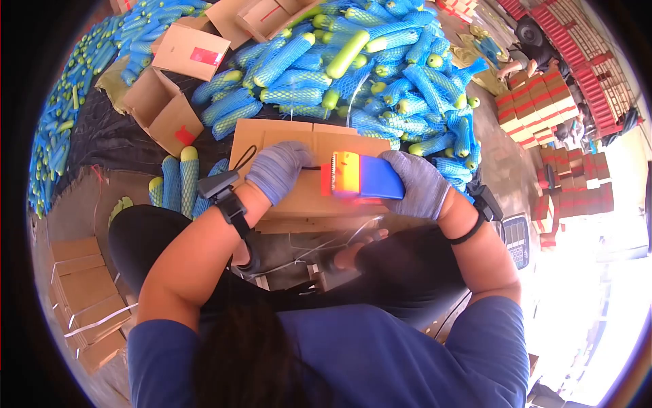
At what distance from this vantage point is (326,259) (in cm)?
73.5

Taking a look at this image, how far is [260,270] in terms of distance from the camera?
0.669m

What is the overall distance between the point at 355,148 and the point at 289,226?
1.307ft

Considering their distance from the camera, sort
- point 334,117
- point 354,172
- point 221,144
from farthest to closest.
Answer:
point 334,117 > point 221,144 > point 354,172

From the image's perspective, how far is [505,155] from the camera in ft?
4.361

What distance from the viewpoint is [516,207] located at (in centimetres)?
113.1

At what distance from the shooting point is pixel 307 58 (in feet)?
2.068

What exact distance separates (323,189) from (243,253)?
1.411 ft

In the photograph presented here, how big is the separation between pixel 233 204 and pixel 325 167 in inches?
5.76

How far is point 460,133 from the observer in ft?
2.657

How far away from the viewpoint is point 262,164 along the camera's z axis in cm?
30.4

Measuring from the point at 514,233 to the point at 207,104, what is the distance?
55.52 inches

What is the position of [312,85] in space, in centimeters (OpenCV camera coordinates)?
(-12.1, -45.8, 67.6)

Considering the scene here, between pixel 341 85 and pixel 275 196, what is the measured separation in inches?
23.91

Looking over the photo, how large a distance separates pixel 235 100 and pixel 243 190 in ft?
1.882

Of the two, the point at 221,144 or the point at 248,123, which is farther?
the point at 221,144

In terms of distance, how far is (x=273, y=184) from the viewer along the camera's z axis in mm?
309

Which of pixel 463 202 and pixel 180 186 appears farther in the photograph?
pixel 180 186

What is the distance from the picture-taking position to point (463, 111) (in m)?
0.843

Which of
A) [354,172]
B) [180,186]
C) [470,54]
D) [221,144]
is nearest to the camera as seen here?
[354,172]

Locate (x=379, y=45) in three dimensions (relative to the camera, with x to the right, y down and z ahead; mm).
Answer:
(132, -615, 607)

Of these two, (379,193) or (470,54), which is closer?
(379,193)

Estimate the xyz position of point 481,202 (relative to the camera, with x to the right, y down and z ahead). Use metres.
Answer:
(0.243, -0.010, 0.311)
